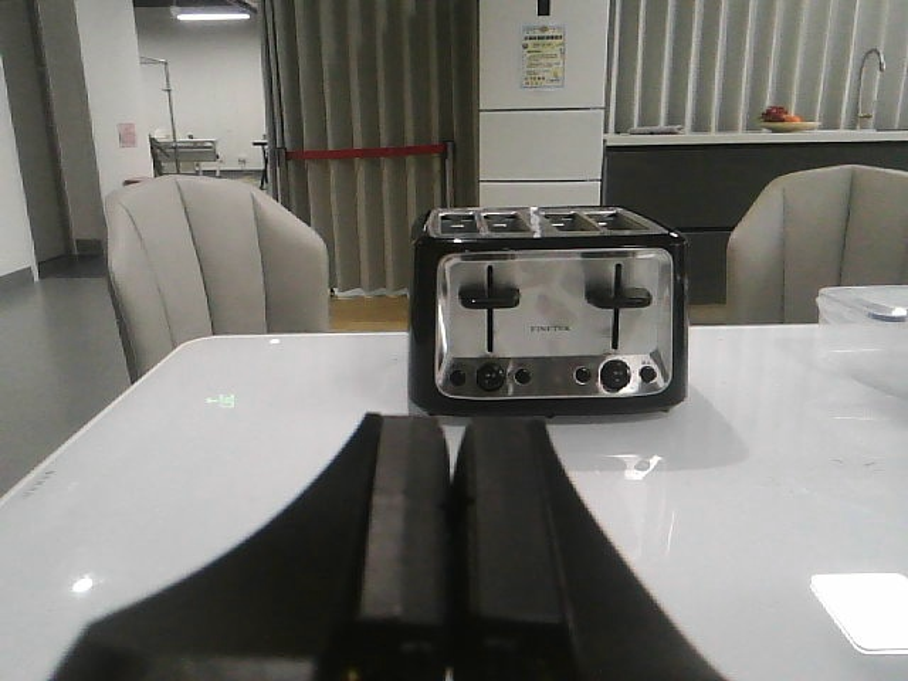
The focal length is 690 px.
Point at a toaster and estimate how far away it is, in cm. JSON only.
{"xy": [549, 311], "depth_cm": 63.0}
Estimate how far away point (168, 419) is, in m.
0.68
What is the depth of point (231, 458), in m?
0.59
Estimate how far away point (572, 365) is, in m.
0.64
